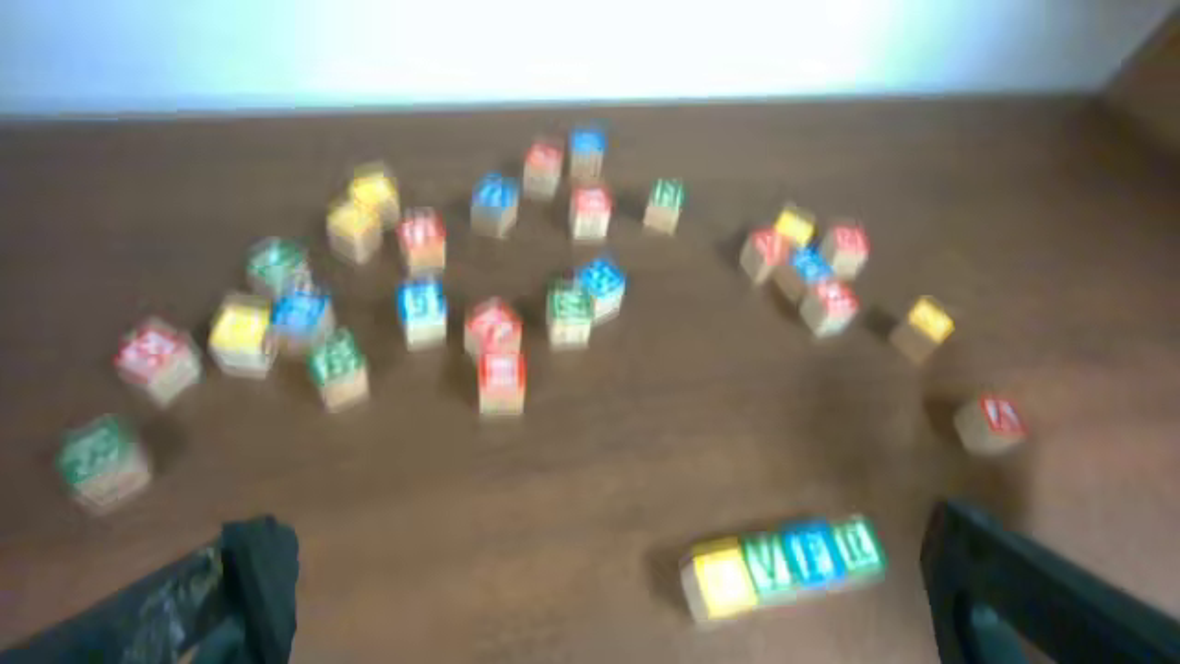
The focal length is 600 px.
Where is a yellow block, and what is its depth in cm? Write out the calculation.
Pixel: (719, 563)
Edges: (698, 586), (746, 571)
Span in pixels = √((746 - 698)² + (586 - 571)²) = 50 px
Real span ≈ 3.0 cm
Depth = focal length · real span / span in pixels = 600 · 3.0 / 50 = 36.0 cm
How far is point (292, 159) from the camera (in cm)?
54.8
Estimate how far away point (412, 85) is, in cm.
60.9
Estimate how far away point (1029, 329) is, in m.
0.56
